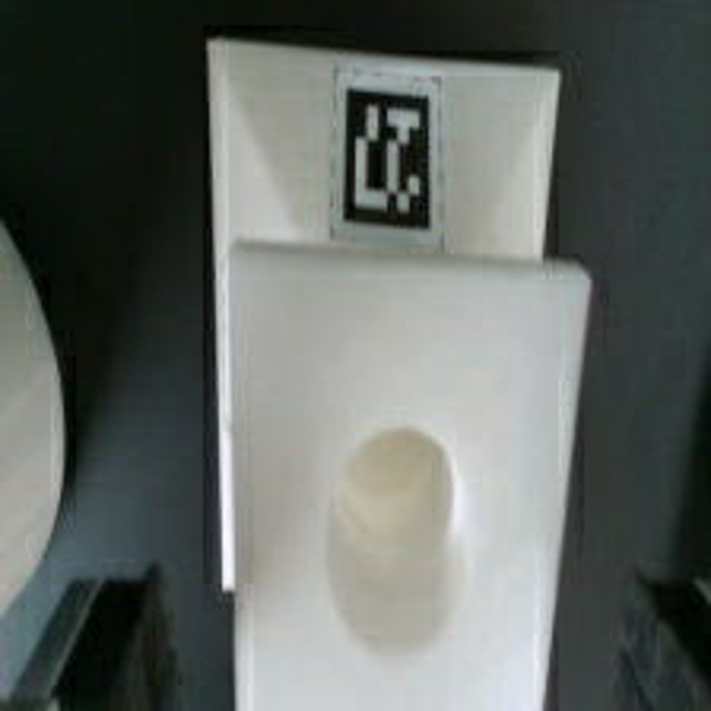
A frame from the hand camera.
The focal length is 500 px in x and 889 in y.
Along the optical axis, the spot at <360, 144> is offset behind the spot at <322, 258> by 4 centimetres.
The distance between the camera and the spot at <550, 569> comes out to 9 centimetres.
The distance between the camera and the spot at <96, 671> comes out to 7 centimetres.
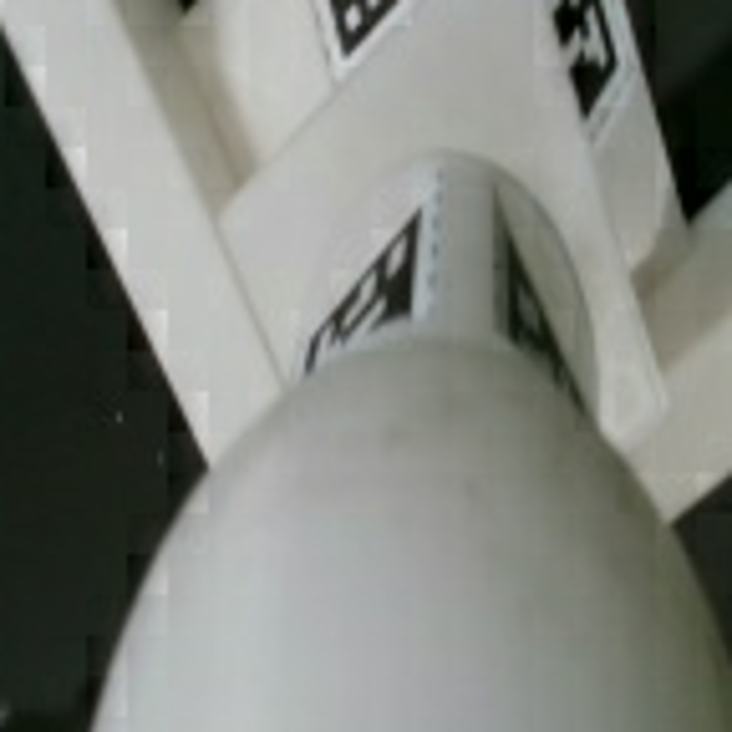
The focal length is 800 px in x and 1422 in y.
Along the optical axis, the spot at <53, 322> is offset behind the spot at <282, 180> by 8 centimetres.
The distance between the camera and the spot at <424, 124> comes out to 13 centimetres.
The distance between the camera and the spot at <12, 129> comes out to 20 centimetres.
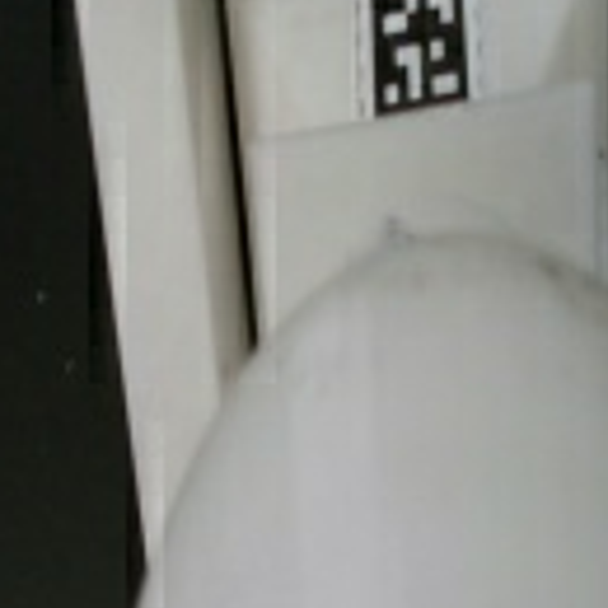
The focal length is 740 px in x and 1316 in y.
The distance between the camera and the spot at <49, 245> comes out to 20 centimetres.
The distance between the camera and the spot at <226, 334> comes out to 17 centimetres.
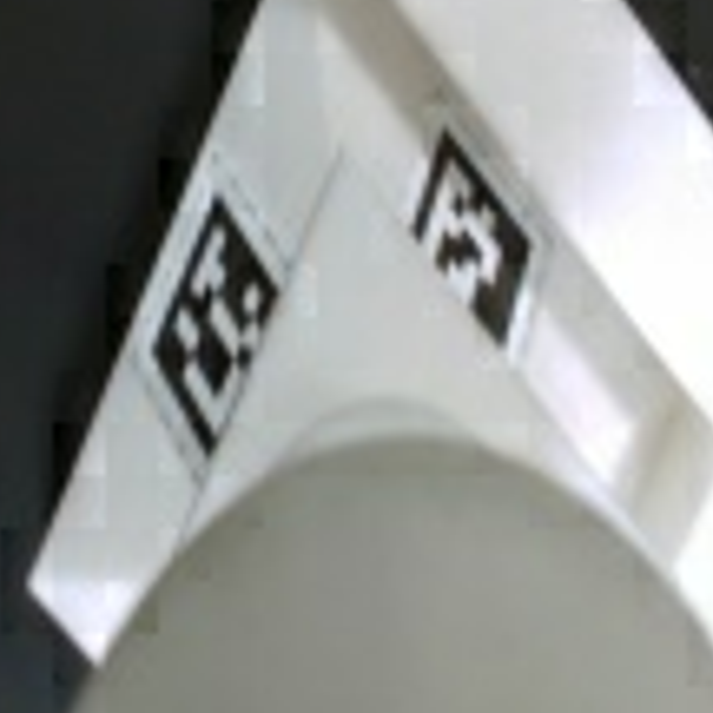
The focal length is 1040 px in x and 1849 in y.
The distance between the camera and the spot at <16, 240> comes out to 19 centimetres.
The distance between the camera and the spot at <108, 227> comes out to 19 centimetres.
